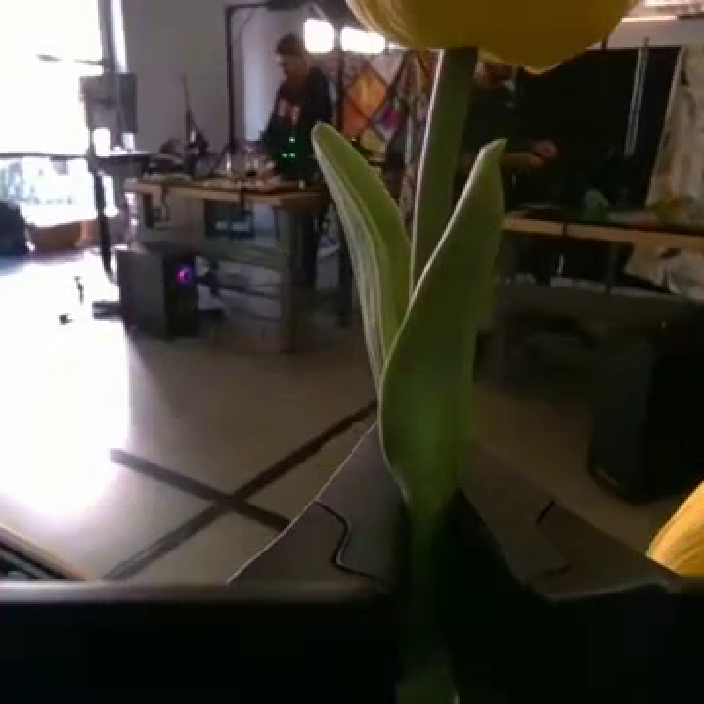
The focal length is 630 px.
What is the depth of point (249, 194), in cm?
320.4
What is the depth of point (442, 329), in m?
0.088
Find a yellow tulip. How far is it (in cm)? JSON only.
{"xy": [534, 32], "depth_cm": 10.1}
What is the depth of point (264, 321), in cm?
372.7
